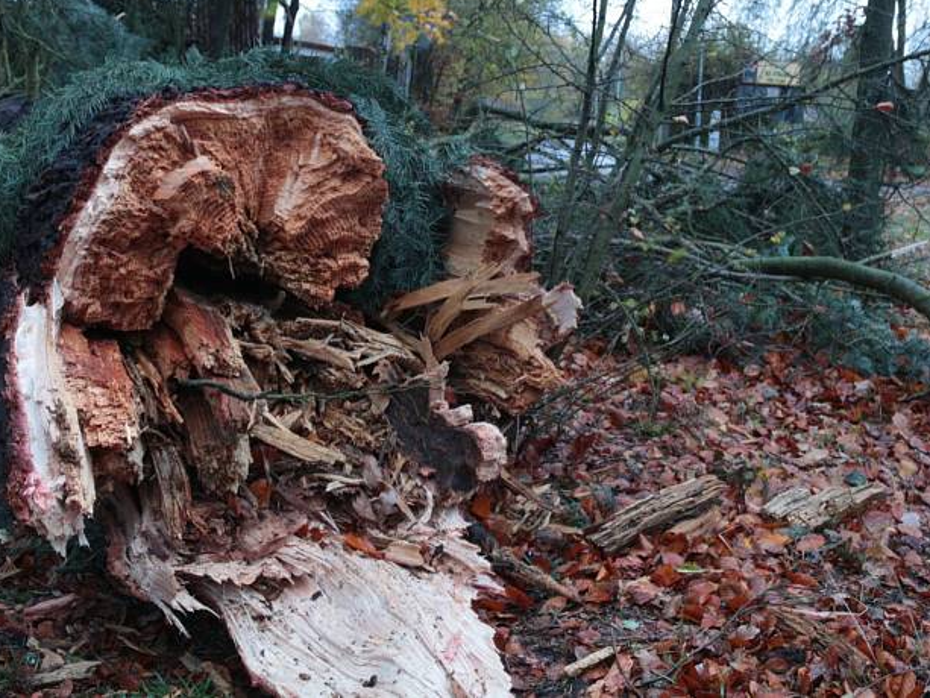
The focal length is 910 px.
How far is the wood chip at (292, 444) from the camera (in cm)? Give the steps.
Edges: (254, 426), (337, 463)
Physical size ≈ 34.6 cm
Size in pixels = √((337 - 254)² + (463 - 426)²) = 91 px
Distance from the camera = focal length · physical size / size in pixels = 910 · 34.6 / 91 = 346.0 cm
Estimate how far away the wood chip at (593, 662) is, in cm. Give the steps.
Edges: (563, 674), (619, 647)
Physical size ≈ 19.9 cm
Size in pixels = √((619 - 563)² + (674 - 647)²) = 62 px
Distance from the camera = focal length · physical size / size in pixels = 910 · 19.9 / 62 = 292.1 cm
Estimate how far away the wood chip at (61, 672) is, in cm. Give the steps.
Edges: (30, 679), (98, 666)
Physical size ≈ 22.1 cm
Size in pixels = √((98 - 30)² + (679 - 666)²) = 69 px
Distance from the camera = focal length · physical size / size in pixels = 910 · 22.1 / 69 = 291.5 cm
